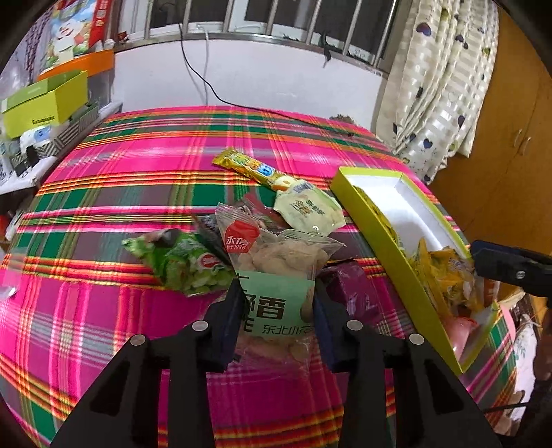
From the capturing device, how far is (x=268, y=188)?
0.26 meters

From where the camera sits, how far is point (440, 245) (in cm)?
25.1

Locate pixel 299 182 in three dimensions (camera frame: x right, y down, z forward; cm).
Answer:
(2.9, -5.7, 24.0)

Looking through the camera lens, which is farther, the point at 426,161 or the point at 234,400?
the point at 426,161

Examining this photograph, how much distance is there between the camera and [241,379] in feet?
0.39

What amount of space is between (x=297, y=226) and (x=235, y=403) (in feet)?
0.54

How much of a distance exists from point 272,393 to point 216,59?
803mm

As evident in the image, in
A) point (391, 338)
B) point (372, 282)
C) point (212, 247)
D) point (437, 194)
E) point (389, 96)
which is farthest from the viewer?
point (437, 194)

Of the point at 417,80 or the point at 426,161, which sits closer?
the point at 417,80

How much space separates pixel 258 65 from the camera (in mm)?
547

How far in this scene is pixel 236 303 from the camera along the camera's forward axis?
92 mm

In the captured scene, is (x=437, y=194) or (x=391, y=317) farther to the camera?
(x=437, y=194)

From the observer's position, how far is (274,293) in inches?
3.85

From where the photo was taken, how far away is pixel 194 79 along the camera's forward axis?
21.38 inches

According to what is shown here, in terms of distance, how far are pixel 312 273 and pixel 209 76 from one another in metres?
0.74

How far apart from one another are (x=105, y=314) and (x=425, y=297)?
274 mm

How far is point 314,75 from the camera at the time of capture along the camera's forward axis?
592mm

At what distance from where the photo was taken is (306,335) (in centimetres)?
10.6

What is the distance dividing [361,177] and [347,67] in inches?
24.11

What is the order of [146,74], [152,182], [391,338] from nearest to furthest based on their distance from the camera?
[391,338] → [152,182] → [146,74]

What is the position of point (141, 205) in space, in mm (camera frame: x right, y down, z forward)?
(-147, -29, 201)

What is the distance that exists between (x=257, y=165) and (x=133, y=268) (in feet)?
0.58

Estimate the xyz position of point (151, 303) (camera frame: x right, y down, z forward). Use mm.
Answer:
(-95, 56, 139)
